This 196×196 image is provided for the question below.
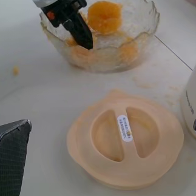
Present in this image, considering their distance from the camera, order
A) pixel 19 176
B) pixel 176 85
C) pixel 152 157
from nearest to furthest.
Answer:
1. pixel 19 176
2. pixel 152 157
3. pixel 176 85

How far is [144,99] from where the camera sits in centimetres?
31.2

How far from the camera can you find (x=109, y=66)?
0.370 m

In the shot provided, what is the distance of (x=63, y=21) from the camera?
1.089 ft

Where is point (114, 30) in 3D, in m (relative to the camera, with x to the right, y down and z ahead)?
(0.030, -0.118, 0.432)

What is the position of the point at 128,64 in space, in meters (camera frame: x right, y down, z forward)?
(0.047, -0.052, 0.372)

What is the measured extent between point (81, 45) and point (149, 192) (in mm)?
227

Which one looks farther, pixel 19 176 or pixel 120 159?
pixel 120 159

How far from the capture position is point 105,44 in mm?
422

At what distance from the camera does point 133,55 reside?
0.360 m

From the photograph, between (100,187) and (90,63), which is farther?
(90,63)

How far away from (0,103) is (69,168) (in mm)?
156

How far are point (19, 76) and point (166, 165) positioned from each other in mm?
267

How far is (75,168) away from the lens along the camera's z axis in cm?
27.7

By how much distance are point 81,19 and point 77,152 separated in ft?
0.603

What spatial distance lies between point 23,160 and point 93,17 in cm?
37.7

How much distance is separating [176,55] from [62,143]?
24.2 cm

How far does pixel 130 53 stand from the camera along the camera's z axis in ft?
1.145

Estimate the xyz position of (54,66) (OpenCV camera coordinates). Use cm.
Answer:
(-7.1, -5.1, 40.1)

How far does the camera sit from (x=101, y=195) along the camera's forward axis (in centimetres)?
25.4

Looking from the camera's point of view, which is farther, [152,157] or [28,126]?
[152,157]

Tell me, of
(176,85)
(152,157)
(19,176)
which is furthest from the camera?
(176,85)

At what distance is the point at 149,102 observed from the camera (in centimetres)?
30.8
